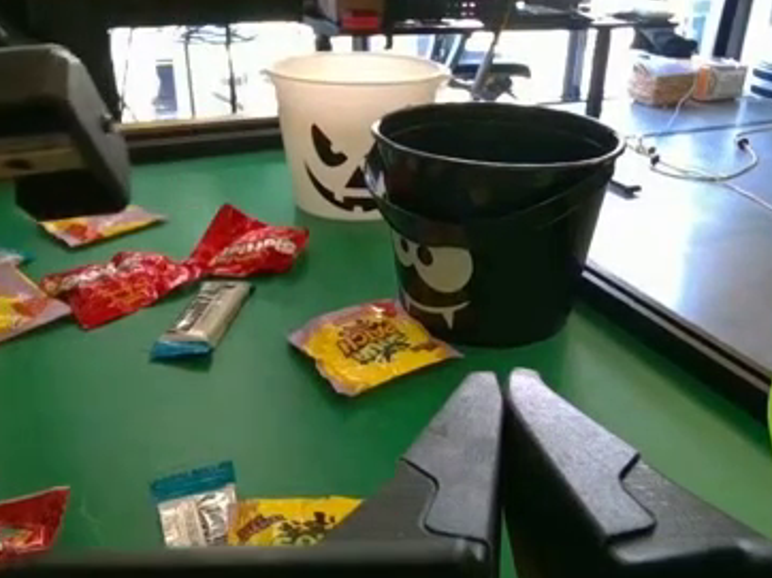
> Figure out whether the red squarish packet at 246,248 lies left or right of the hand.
left
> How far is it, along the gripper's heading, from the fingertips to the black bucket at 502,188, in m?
0.250
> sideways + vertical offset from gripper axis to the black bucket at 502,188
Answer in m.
right by 0.019 / down by 0.022
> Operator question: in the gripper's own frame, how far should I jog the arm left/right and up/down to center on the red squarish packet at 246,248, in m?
left by 0.149 / down by 0.092
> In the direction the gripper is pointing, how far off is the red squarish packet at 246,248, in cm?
37.2
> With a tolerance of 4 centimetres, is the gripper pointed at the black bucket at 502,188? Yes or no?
Yes
